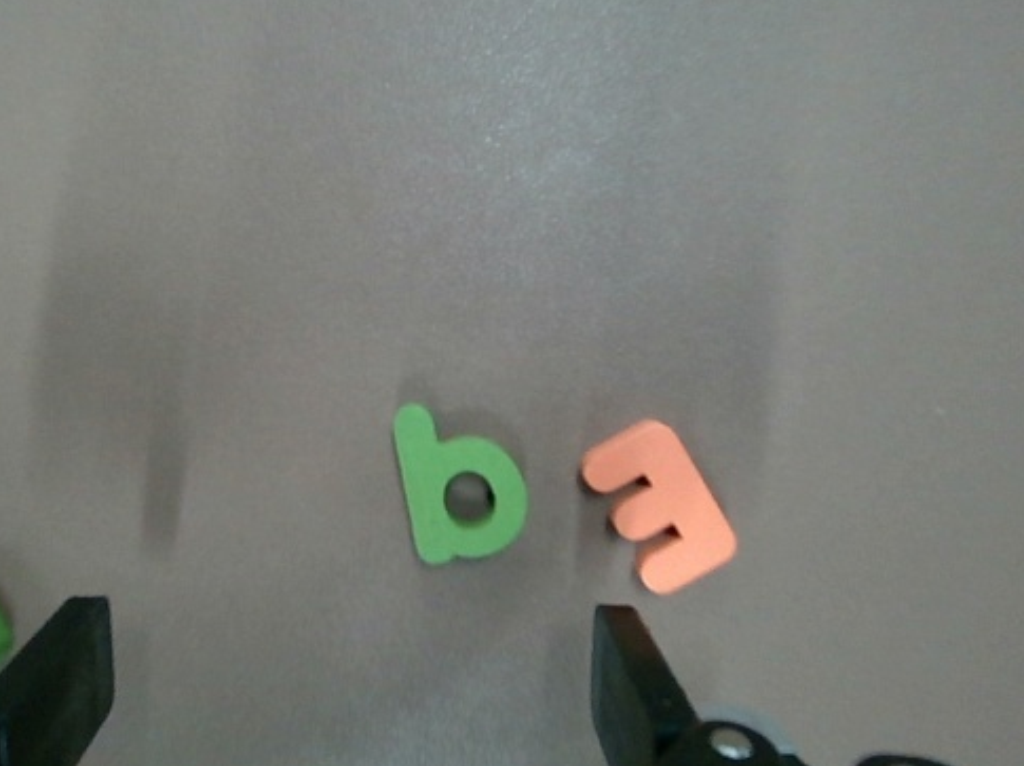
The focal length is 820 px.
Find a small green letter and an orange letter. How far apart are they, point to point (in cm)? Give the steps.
Small green letter: at (429, 463), depth: about 16.8 cm
Orange letter: at (645, 452), depth: about 16.7 cm
Gap across the image: about 4.4 cm
Depth gap = 16.8 - 16.7 = 0.1 cm
Straight-line distance = sqrt(gap across the image^2 + depth gap^2) = sqrt(4.4^2 + 0.1^2) = 4.4 cm
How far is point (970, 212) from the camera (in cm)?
16.9
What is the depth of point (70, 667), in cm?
13.2
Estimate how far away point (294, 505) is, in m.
0.177
